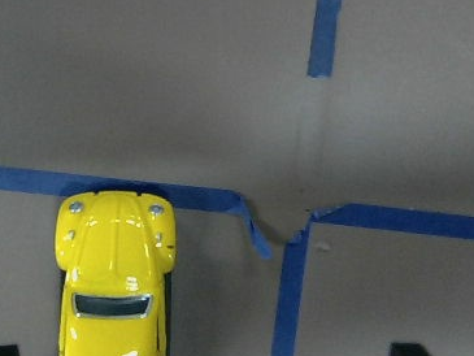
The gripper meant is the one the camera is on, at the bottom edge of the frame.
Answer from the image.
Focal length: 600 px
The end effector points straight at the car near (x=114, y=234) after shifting 0.03 metres left and 0.01 metres up.
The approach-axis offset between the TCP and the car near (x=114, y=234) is 0.07 metres.
